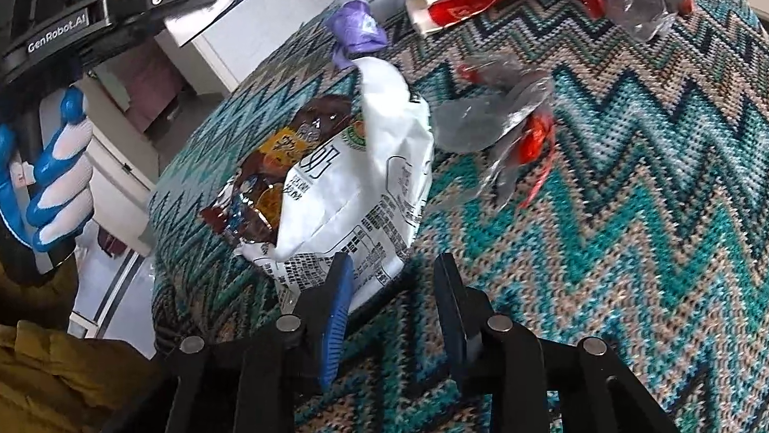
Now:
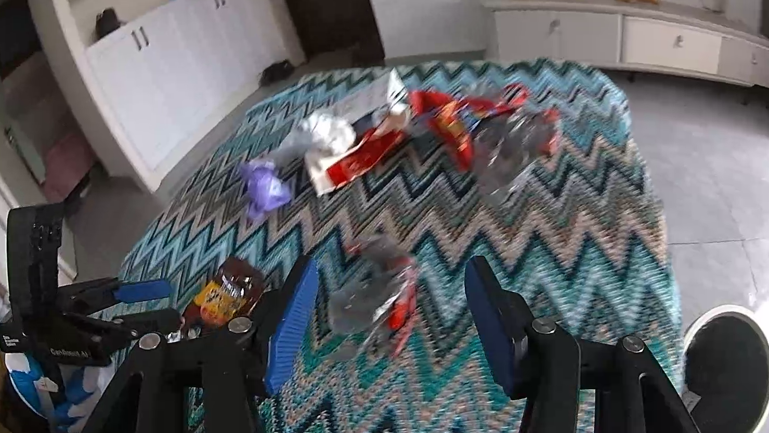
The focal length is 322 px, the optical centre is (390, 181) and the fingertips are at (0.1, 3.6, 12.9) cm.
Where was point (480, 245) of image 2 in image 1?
[629, 83]
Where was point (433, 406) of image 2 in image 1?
[579, 291]
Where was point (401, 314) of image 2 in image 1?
[539, 136]
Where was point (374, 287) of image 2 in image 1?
[497, 104]
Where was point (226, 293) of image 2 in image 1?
[301, 138]
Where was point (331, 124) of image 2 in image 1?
out of view
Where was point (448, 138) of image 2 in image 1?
out of view
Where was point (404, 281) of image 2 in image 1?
[544, 91]
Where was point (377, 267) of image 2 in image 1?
[499, 92]
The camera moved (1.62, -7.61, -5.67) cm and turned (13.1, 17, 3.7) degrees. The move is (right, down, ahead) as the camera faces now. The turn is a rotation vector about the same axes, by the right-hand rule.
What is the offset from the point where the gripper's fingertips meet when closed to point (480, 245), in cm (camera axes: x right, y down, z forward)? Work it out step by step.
Match in image 1: (629, 83)
Lens distortion: too large to triangulate
Depth by eye ≈ 24.1 cm
Right of the camera ≈ 7.0 cm
Down from the camera ≈ 5.0 cm
Offset = (right, down, depth) - fingertips = (7.0, 5.0, 24.1) - (0.1, 3.6, 12.9) = (6.9, 1.4, 11.2) cm
Is that point where the fingertips would close? no
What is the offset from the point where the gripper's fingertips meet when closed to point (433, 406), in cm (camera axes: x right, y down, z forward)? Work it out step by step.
Match in image 1: (579, 291)
Lens distortion: too large to triangulate
Depth by eye ≈ 15.8 cm
Right of the camera ≈ 2.6 cm
Down from the camera ≈ 13.6 cm
Offset = (right, down, depth) - fingertips = (2.6, 13.6, 15.8) - (0.1, 3.6, 12.9) = (2.5, 10.0, 2.9) cm
Is that point where the fingertips would close? no
